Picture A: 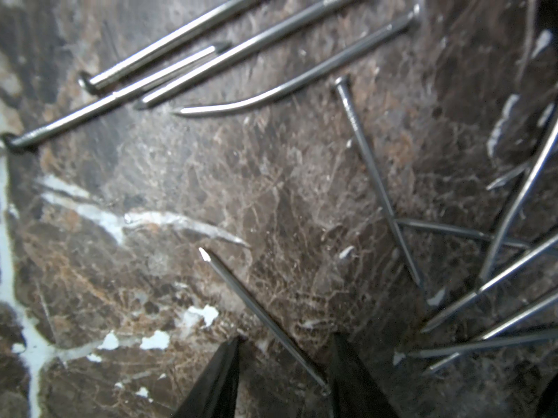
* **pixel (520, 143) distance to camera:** 7.4cm.
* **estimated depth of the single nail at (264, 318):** 9.1cm.
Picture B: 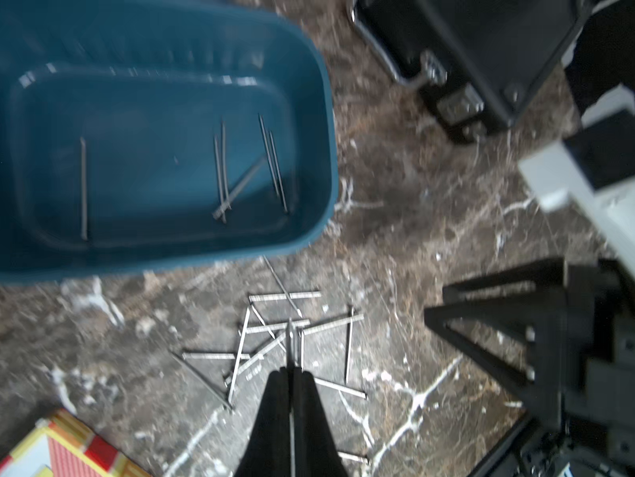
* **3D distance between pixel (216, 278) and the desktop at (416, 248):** 21.8cm.
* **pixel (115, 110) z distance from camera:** 20.3cm.
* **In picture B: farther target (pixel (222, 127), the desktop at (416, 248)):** The desktop at (416, 248).
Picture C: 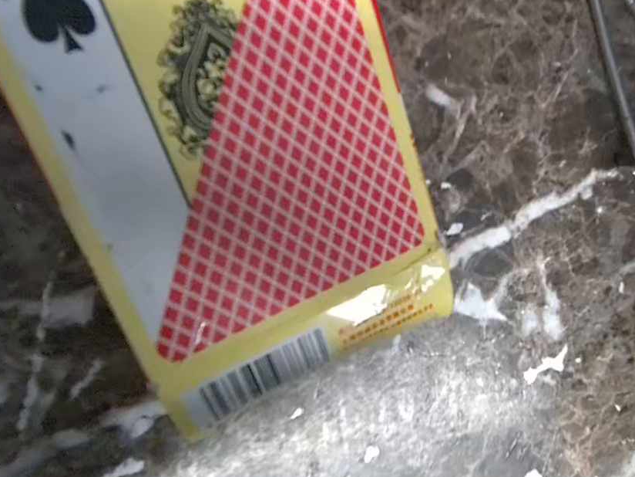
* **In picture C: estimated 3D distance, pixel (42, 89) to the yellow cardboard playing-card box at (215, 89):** 2.5cm.
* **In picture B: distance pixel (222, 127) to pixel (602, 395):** 28.7cm.
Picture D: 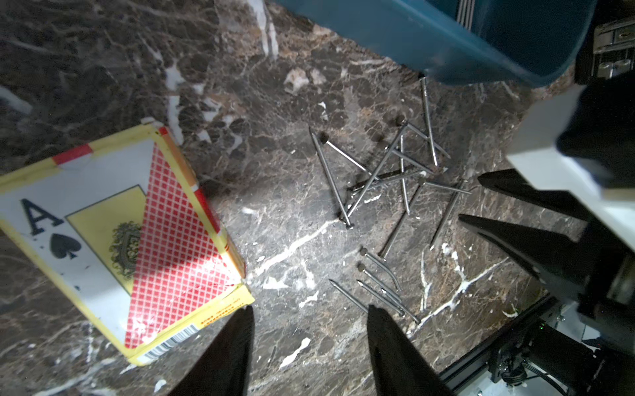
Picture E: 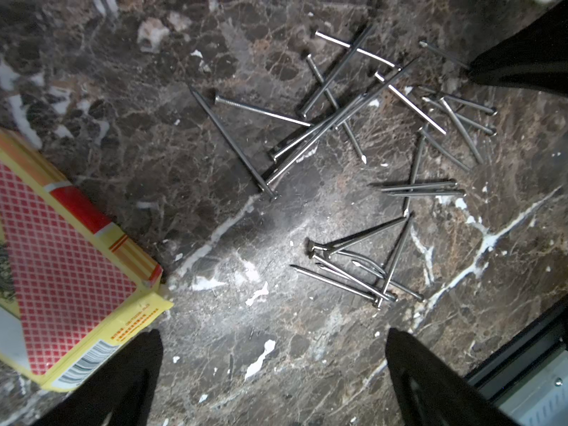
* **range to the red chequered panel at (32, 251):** 10.1cm.
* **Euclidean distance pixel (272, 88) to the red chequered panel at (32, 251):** 14.0cm.
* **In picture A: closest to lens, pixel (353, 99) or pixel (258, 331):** Pixel (353, 99).
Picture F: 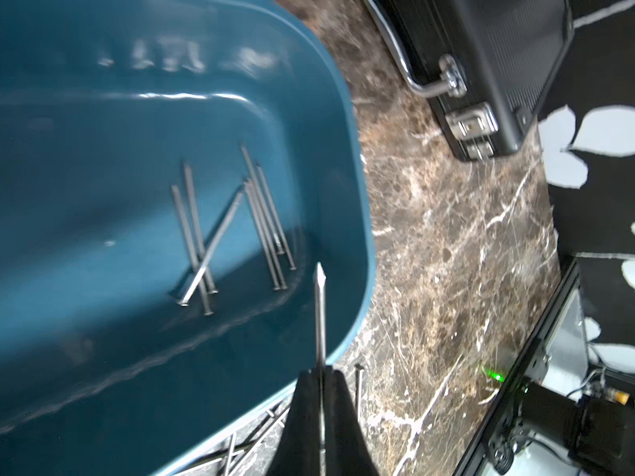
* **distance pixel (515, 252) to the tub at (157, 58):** 46.8cm.
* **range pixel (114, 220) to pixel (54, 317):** 5.0cm.
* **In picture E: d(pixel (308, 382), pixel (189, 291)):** 11.4cm.
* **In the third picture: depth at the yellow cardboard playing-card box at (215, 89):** 10.5cm.
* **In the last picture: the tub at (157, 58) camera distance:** 13.0cm.
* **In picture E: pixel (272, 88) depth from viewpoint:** 14.0cm.
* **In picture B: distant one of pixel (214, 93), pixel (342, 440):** Pixel (342, 440).
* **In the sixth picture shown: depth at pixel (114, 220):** 14.2cm.
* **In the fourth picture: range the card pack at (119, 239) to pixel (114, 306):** 3.1cm.
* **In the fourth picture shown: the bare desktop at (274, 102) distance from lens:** 13.6cm.
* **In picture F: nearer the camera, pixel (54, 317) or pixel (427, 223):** Pixel (54, 317).
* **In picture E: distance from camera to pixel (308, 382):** 18.4cm.
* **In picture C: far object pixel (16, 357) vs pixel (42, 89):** Pixel (16, 357).
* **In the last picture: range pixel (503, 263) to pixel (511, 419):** 21.6cm.
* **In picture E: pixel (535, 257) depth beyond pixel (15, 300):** 14.6cm.
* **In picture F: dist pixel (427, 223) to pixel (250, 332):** 20.5cm.
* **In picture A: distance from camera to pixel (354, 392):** 6.4cm.
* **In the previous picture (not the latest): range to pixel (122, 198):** 12.4cm.
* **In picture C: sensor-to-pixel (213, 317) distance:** 10.8cm.
